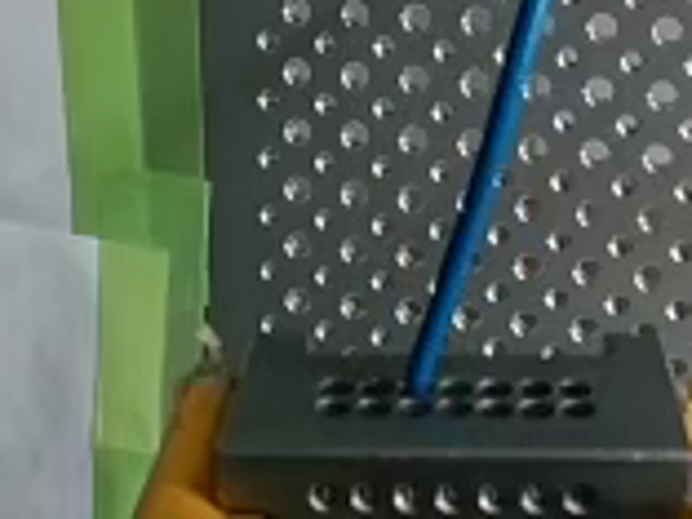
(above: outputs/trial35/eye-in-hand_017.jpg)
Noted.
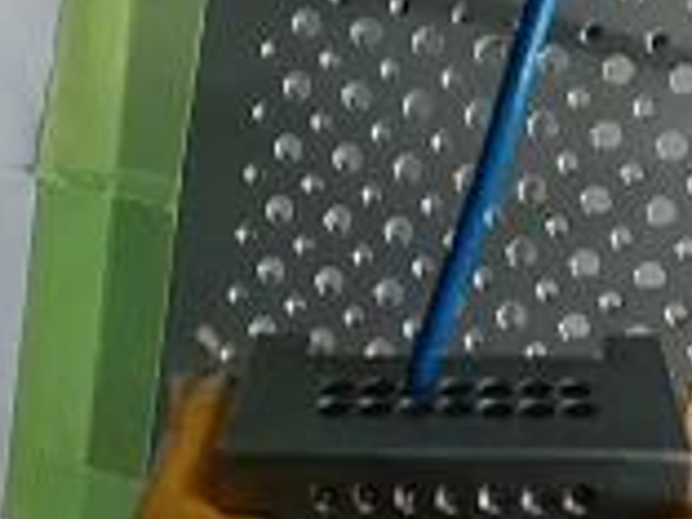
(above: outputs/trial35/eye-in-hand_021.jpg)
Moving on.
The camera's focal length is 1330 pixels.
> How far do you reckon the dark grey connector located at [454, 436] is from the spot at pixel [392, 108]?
I'd say 307 mm.
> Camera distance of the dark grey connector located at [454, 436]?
118 mm.
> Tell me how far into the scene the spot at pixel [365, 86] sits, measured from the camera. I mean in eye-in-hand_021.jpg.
The spot at pixel [365, 86] sits about 420 mm away.
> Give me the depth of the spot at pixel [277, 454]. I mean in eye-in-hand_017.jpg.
The depth is 117 mm.
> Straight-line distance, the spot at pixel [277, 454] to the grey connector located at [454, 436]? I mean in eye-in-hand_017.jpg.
approx 16 mm
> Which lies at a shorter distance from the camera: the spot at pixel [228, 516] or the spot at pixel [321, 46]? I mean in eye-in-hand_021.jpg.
The closer one is the spot at pixel [228, 516].
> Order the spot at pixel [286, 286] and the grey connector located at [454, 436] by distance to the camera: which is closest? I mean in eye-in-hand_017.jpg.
Closer: the grey connector located at [454, 436]
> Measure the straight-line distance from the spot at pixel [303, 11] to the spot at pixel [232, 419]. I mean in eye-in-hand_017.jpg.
327 mm or so.
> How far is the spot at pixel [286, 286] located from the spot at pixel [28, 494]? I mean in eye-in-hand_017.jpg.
Approximately 142 mm.
